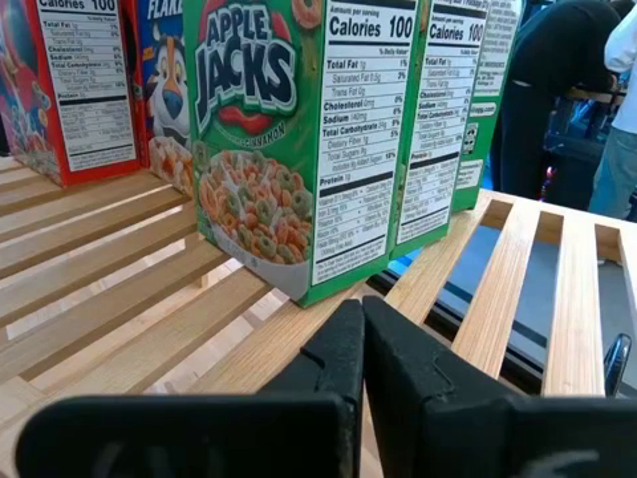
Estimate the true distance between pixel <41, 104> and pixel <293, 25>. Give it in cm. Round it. 15 cm.
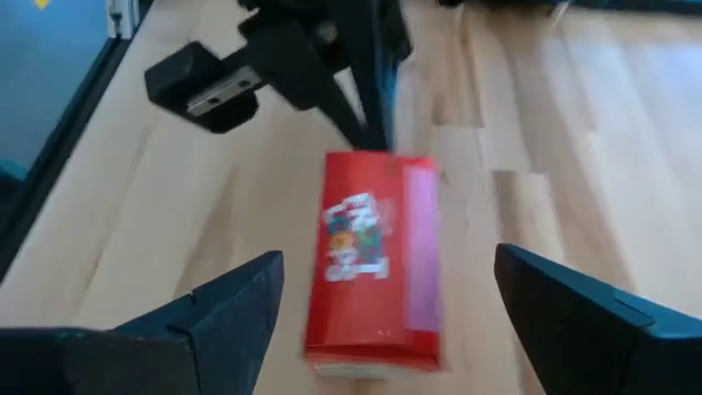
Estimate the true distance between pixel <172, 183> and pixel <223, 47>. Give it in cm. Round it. 14 cm.
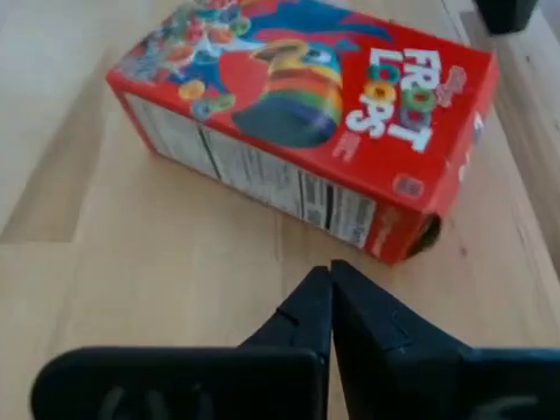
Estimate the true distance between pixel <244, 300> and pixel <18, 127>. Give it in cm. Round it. 15 cm.
